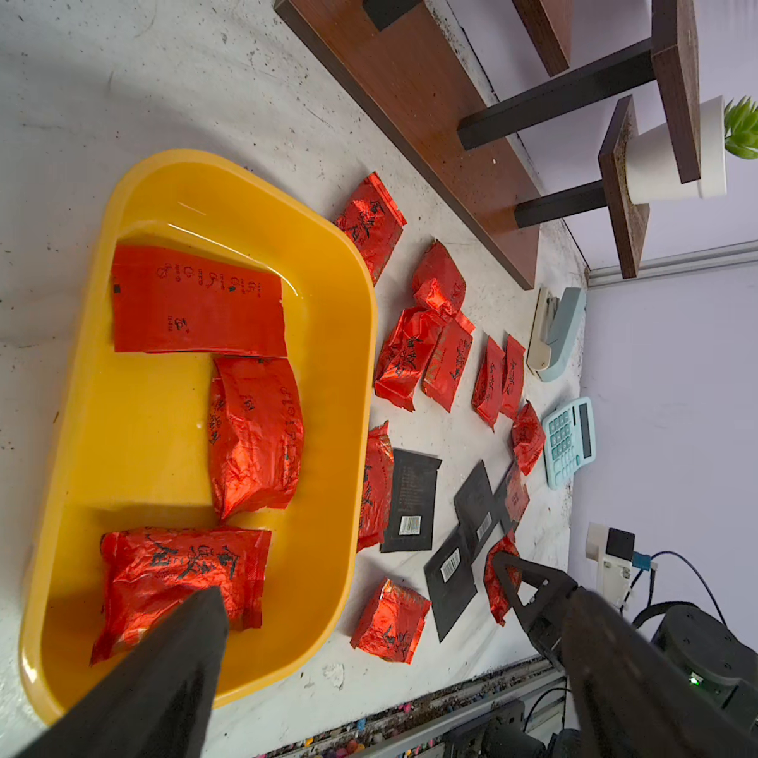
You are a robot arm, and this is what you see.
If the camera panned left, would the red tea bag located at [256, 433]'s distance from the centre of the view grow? no
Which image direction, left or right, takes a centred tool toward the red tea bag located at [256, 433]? left
